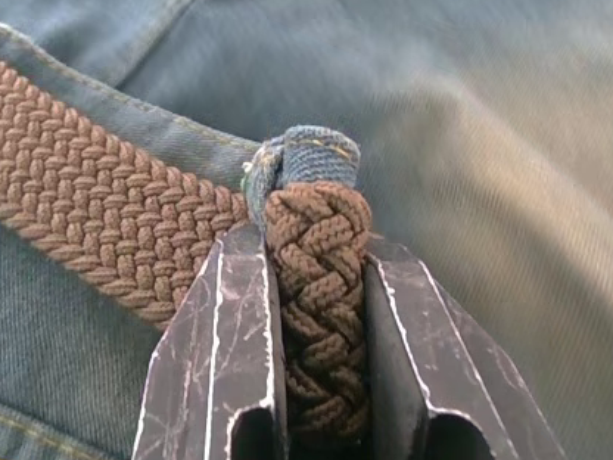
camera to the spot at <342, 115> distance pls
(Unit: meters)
0.119 m

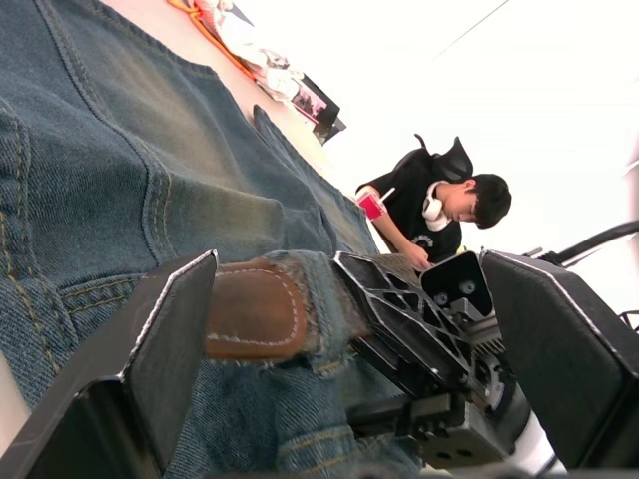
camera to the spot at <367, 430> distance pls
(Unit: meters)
0.172 m

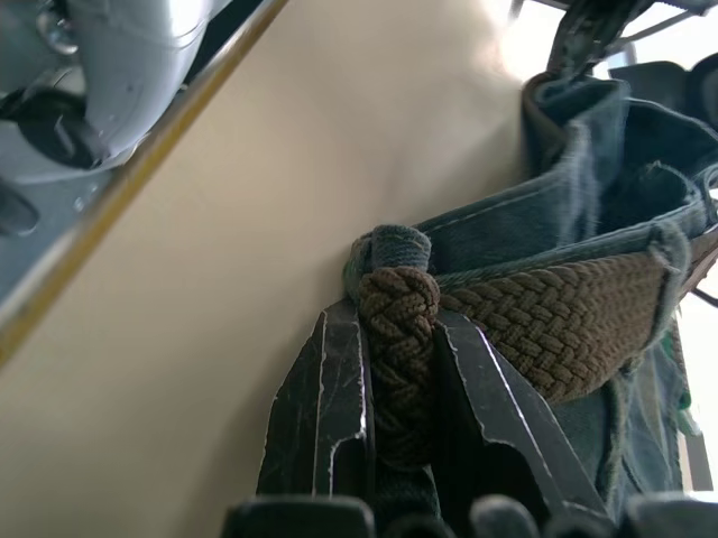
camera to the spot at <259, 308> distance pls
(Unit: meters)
0.097 m

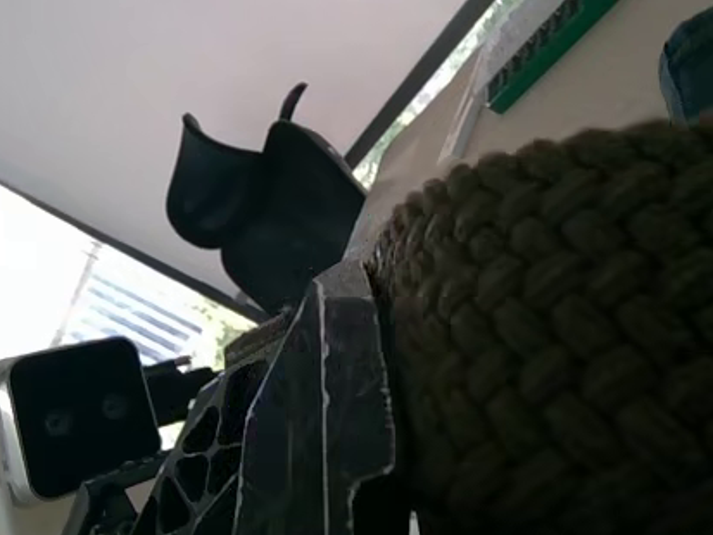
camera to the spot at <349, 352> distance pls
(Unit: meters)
0.074 m

